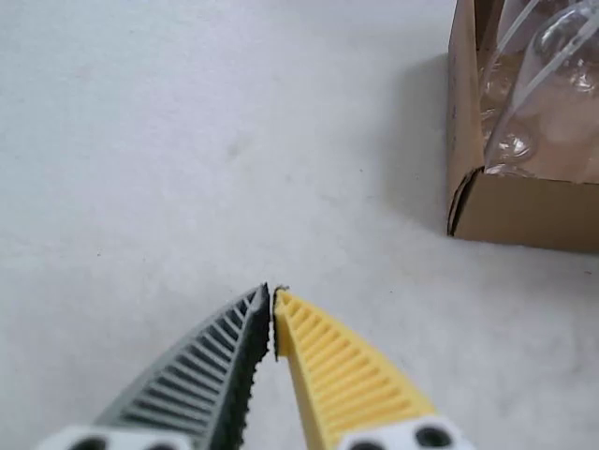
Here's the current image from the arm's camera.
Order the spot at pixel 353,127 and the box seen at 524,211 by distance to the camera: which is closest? The box seen at 524,211.
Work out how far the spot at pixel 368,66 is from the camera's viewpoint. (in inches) About 11.4 in.
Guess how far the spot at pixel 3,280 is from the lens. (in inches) About 9.0 in.
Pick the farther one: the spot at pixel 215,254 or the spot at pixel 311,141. The spot at pixel 311,141.
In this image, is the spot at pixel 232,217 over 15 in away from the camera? No.
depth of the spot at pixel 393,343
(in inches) About 7.2 in.
